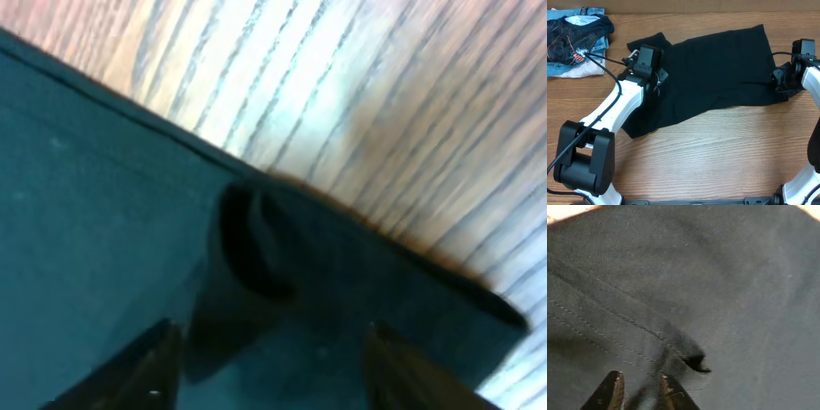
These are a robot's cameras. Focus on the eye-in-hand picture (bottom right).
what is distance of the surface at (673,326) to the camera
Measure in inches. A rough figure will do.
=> 7 inches
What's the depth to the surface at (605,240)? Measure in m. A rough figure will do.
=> 0.15 meters
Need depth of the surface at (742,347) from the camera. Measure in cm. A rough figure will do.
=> 22 centimeters
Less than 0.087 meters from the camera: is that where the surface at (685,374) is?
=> no
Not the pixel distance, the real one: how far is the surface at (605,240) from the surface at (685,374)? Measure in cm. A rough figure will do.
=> 10 centimeters
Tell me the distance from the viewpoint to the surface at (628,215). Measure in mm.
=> 158 millimeters
